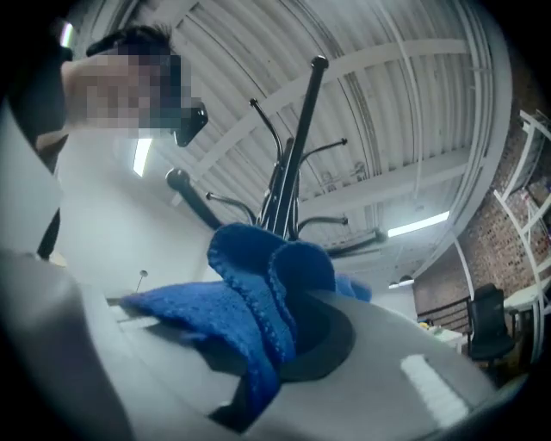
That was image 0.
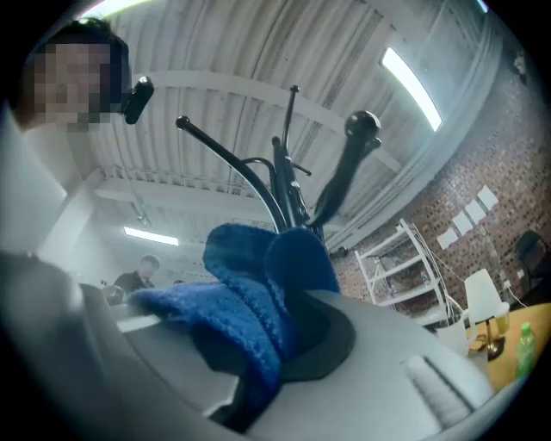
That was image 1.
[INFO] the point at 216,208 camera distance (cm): 185
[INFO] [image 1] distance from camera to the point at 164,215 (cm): 228
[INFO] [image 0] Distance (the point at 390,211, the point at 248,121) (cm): 291
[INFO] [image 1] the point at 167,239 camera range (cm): 192
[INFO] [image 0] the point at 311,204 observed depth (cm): 219
